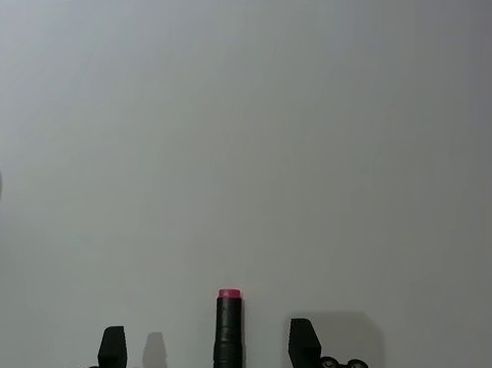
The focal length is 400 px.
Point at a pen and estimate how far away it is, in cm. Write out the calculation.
Location: (227, 351)
Edge pixels: (213, 359), (243, 359)
Size in pixels = 243 − 213 = 30 px
Real size ≈ 1.6 cm
Depth = focal length × real size ÷ size in pixels = 400 × 1.6 ÷ 30 = 21.3 cm
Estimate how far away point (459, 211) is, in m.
0.248
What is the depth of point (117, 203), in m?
0.260
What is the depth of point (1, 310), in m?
0.236
